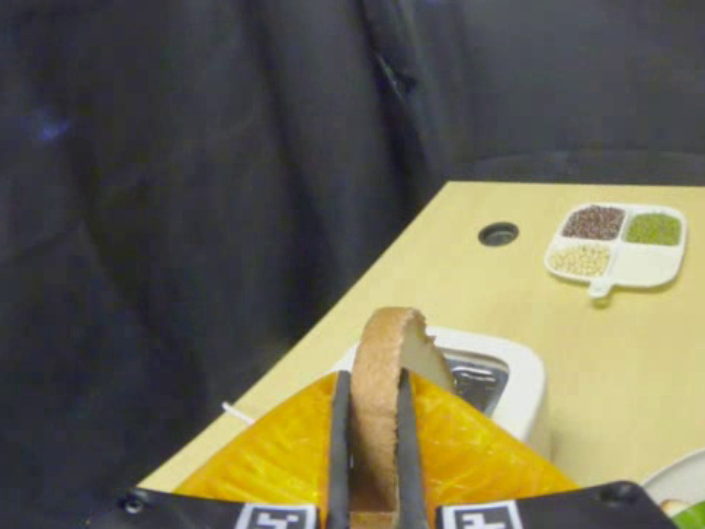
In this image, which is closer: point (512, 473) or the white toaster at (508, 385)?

Point (512, 473) is nearer.

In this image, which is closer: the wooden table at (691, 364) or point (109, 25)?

The wooden table at (691, 364) is nearer.

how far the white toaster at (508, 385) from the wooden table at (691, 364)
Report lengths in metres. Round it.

~0.27 metres

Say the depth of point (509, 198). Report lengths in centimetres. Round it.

Depth: 70 centimetres.

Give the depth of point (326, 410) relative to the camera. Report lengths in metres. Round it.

Roughly 0.13 metres.

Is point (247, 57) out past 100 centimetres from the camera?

no

